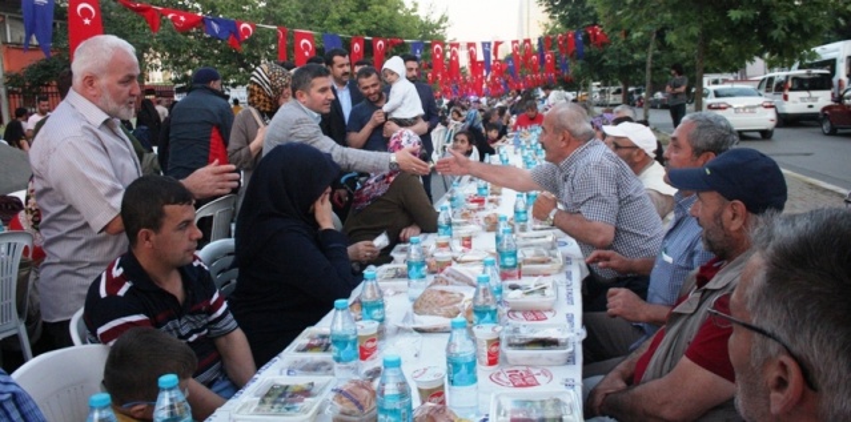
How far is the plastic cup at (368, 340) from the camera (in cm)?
254.7
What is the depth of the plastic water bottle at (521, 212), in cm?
484.6
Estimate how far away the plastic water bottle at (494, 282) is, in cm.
320.5
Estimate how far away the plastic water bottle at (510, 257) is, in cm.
358.0
